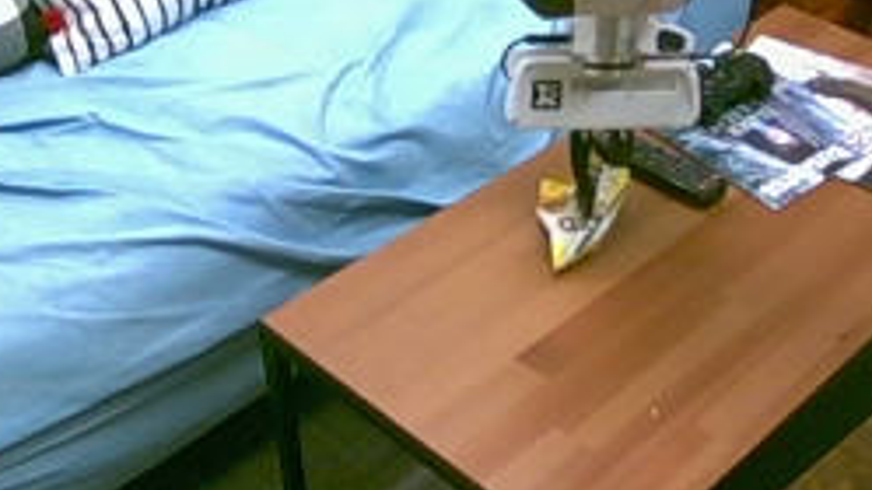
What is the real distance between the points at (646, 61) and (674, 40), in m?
0.04
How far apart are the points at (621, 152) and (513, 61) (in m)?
0.15
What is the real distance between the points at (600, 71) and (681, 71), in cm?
8.7
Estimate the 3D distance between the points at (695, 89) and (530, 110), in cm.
17.2
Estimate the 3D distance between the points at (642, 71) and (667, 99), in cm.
4.0
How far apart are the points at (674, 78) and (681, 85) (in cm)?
1.0
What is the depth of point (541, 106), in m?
1.40
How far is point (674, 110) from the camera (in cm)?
143.2
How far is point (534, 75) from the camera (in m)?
1.40
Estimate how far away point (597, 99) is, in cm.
141.4
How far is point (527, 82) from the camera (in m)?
1.40
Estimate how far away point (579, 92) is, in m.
1.41
